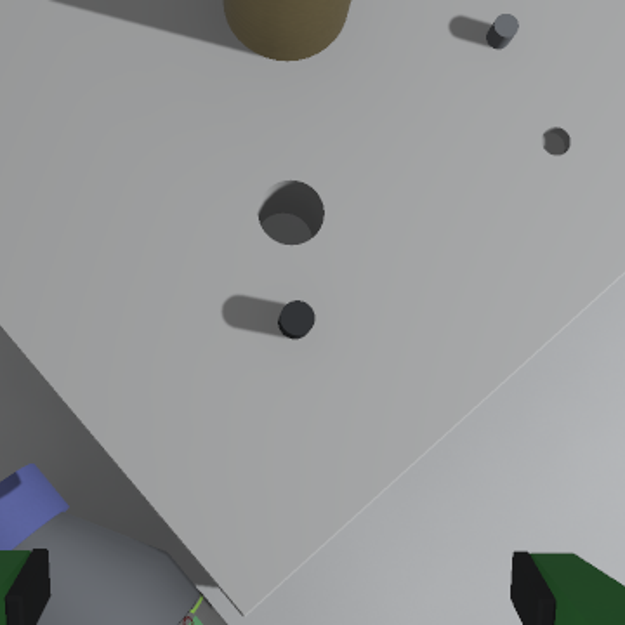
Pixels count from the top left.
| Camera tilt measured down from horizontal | 81 degrees |
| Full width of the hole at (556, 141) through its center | 7 mm |
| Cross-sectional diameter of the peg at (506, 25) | 6 mm |
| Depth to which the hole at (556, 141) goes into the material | 4 mm |
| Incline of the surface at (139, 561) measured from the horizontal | 69 degrees |
